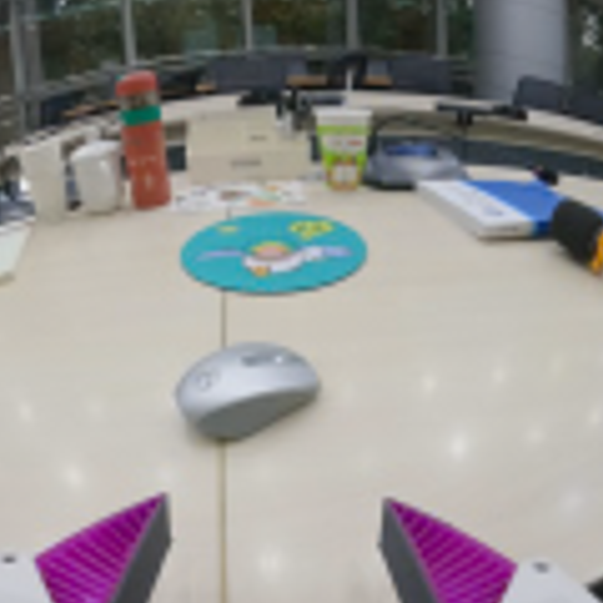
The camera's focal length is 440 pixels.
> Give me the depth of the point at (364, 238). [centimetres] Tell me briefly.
Relative to the camera, the point at (364, 238) sits at a depth of 53.8 cm.
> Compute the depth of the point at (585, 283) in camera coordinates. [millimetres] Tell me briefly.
Measured from the camera, the point at (585, 283) is 463 mm away.
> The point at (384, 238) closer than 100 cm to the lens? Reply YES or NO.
YES
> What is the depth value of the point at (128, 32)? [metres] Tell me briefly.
Relative to the camera, the point at (128, 32) sits at a depth of 4.123 m.
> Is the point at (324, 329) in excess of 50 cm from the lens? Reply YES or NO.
NO
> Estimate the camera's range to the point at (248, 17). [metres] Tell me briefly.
The distance between the lens and the point at (248, 17) is 4.435 m.
